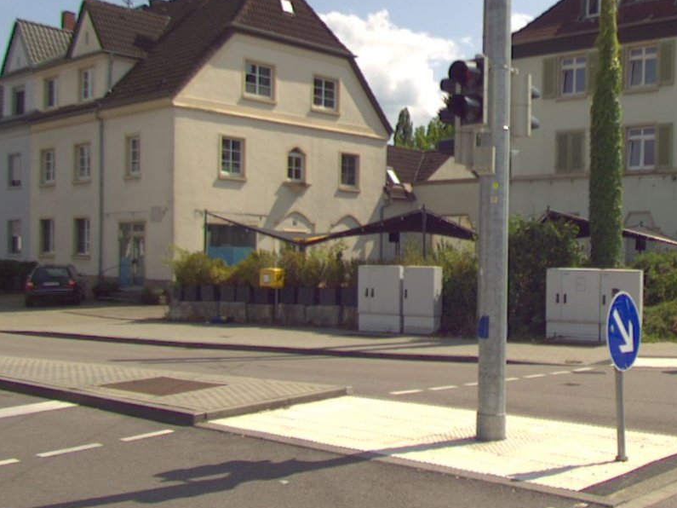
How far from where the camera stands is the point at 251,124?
33.5 m

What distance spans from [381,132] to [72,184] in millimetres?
12994

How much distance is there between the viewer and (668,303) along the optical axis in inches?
683

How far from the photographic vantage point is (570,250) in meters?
17.5

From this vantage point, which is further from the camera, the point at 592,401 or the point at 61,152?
the point at 61,152

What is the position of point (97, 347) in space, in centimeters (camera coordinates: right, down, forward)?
(-470, 182, 1775)

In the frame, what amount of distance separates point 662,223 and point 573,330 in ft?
50.1

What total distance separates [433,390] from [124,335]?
36.8ft

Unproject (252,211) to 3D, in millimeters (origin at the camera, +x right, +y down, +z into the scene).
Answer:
(-3207, -1563, 33521)

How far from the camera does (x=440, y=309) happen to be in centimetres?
1896

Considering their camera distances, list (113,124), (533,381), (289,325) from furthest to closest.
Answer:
(113,124) > (289,325) > (533,381)

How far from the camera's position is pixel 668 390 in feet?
33.4

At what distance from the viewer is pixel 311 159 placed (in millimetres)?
35439

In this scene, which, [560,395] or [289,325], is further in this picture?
[289,325]

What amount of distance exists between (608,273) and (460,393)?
25.7ft

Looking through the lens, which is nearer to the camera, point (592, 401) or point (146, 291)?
point (592, 401)

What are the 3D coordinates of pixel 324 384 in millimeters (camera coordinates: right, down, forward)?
(-149, 1610, 10888)

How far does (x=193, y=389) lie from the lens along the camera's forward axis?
9705mm

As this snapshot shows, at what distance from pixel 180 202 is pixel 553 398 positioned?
929 inches

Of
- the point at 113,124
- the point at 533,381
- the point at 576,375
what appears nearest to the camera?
the point at 533,381

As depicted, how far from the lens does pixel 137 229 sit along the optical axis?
117ft

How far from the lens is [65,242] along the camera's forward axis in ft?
123

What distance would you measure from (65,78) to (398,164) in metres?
14.8
